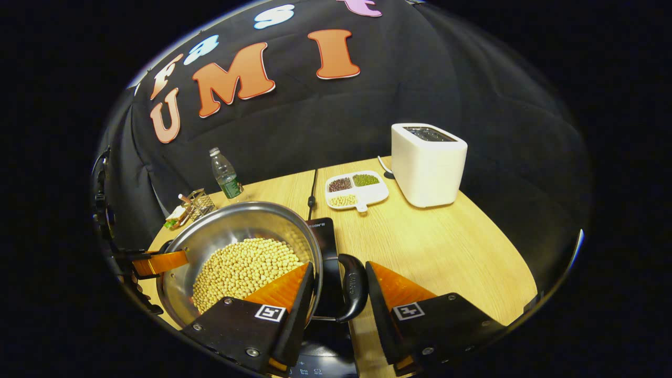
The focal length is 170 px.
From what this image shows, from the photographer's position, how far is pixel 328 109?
547 millimetres

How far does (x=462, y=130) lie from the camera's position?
534mm

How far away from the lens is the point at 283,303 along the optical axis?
7.7 centimetres

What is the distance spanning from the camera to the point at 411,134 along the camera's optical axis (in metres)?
0.29

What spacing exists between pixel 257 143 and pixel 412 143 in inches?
22.80

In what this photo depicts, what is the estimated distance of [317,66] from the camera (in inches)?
17.27

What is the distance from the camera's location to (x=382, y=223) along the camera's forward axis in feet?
1.03

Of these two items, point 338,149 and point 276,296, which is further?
point 338,149

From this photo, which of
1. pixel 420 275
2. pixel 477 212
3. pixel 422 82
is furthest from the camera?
pixel 422 82

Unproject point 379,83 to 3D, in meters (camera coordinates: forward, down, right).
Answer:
(0.487, -0.464, 0.162)

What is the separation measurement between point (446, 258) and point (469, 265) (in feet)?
0.15

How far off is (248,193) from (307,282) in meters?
0.56

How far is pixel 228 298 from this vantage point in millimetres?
62

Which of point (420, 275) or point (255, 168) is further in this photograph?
point (255, 168)

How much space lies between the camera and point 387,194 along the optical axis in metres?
0.38

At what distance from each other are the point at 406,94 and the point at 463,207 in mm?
517

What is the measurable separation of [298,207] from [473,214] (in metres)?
0.42

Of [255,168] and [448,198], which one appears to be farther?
[255,168]

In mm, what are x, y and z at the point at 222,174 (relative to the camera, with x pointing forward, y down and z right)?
(394, -62, -320)

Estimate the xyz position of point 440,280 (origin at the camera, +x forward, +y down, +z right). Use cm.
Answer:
(17.9, 14.4, 15.1)

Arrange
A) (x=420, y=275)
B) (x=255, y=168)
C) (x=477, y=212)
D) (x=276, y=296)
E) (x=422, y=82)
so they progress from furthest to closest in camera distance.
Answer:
1. (x=255, y=168)
2. (x=422, y=82)
3. (x=477, y=212)
4. (x=420, y=275)
5. (x=276, y=296)

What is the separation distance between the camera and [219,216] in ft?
0.75

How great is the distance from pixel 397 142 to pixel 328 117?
327 millimetres
